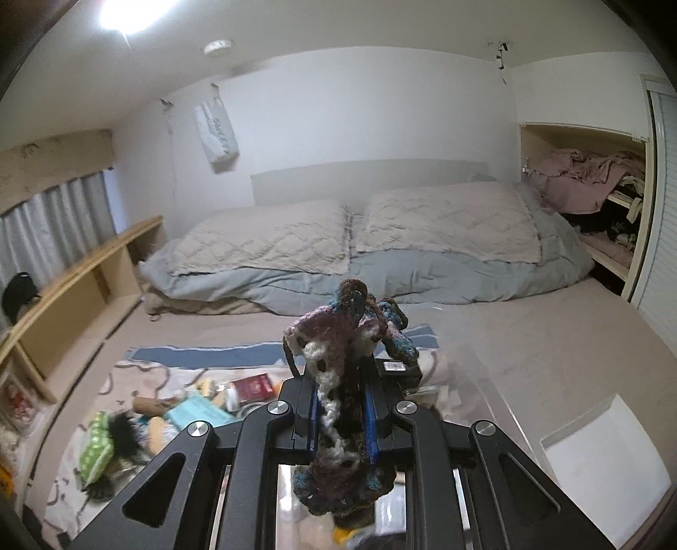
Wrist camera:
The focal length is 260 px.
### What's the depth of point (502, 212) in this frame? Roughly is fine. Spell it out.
seventy-nine centimetres

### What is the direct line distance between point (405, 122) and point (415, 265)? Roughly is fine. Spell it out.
seventy-one centimetres

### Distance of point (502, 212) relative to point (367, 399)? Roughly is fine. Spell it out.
ninety-seven centimetres

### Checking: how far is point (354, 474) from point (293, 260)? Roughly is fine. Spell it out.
seventy-seven centimetres

